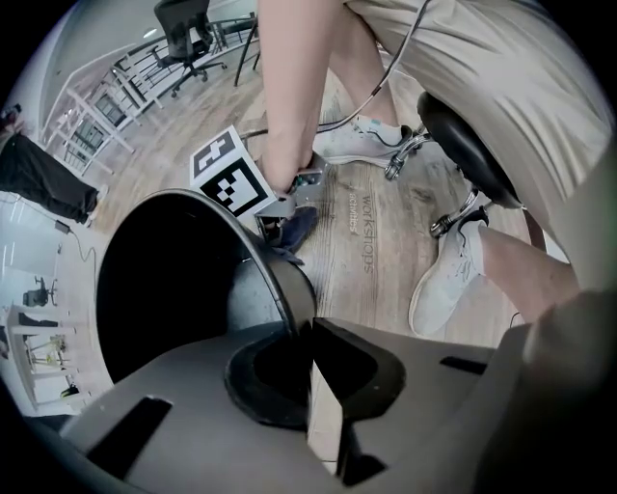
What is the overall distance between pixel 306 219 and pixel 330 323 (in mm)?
218

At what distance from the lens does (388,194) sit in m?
0.35

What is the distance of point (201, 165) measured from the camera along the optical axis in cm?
11.5

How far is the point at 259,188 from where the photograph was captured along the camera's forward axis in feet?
0.47

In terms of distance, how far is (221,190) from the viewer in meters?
0.13

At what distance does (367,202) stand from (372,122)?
19.5cm

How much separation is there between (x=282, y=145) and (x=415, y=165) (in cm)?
46.6

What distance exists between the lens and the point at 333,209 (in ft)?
1.14

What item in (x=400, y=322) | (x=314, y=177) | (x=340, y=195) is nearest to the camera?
(x=314, y=177)

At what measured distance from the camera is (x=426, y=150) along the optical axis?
1.314ft

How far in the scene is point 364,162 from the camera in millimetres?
384

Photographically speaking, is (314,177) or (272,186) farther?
(314,177)

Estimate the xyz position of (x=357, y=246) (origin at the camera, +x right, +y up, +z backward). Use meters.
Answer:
(0.107, -0.001, -0.321)

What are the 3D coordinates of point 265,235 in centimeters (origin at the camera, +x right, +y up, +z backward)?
(-7.0, 1.6, -22.3)

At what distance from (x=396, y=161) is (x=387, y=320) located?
396mm

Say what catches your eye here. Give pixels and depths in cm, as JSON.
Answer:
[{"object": "cloth", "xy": [295, 228], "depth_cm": 28.2}]

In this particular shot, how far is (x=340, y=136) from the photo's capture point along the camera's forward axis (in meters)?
0.32

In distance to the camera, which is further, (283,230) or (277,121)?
(283,230)
